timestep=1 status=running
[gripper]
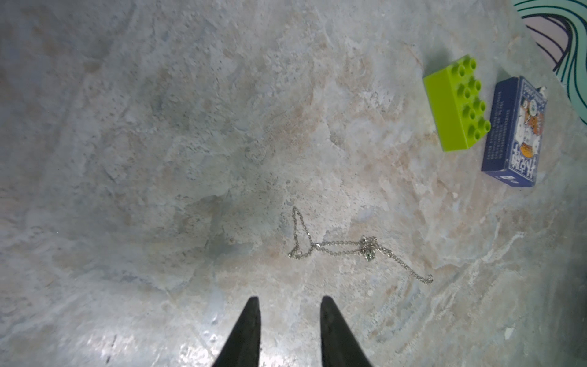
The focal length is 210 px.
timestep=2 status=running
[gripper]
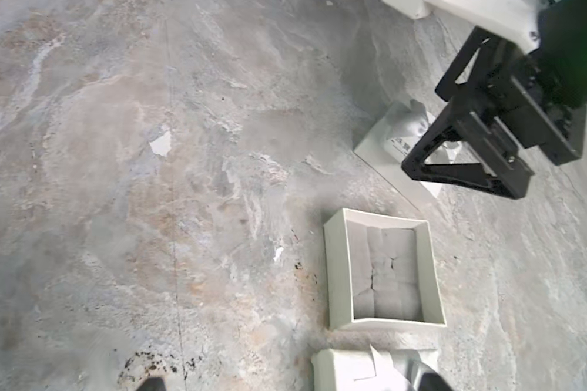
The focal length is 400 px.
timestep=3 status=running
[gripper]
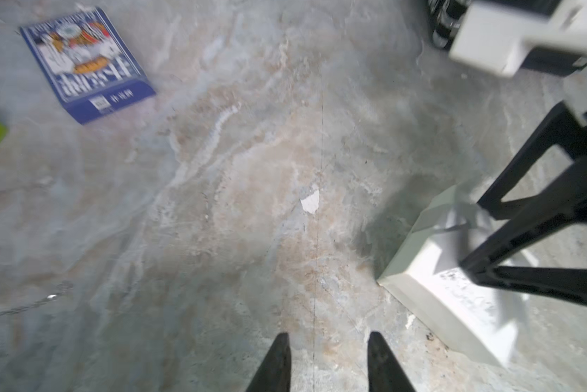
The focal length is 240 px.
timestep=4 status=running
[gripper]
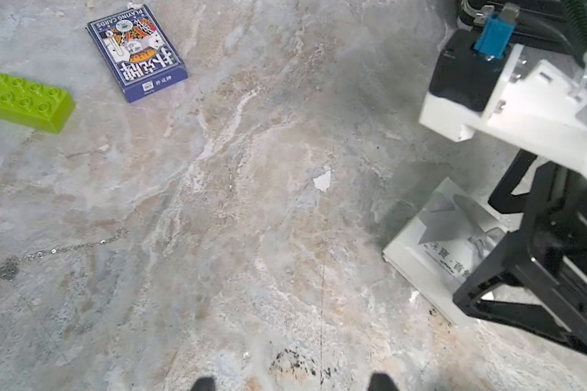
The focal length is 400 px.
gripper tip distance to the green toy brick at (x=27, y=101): 33.7 cm.
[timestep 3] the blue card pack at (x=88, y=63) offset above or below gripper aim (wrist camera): 9.7 cm up.
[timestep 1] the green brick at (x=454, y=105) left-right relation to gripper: Right.
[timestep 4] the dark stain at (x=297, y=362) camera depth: 27.4 cm.
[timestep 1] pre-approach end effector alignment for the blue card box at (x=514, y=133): 21.5 cm to the right, 4.3 cm up.
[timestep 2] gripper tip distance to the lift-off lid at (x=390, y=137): 26.4 cm.
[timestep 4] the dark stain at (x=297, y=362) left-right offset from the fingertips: 0.4 cm to the right.
